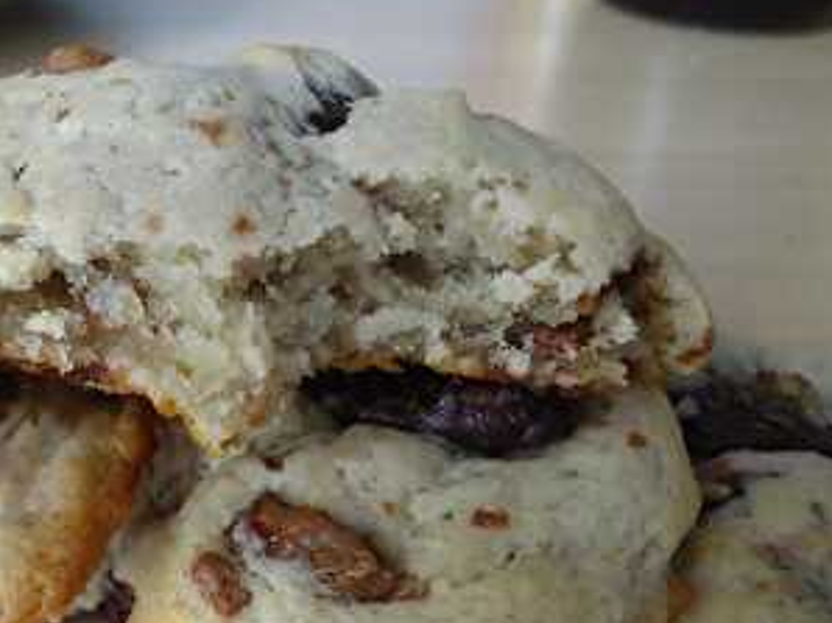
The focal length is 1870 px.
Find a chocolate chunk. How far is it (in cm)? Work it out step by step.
Pixel: (448, 409)
Edge pixels: (305, 389), (576, 426)
Size in the image = √((576 − 305)² + (426 − 389)²) = 274 px
Actual size ≈ 2.3 cm
Depth = focal length × actual size ÷ size in the image = 1870 × 2.3 ÷ 274 = 15.7 cm
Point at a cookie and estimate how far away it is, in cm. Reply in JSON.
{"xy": [216, 250], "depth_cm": 14.4}
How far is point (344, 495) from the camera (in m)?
0.150
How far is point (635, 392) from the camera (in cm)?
15.8
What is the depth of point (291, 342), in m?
0.154
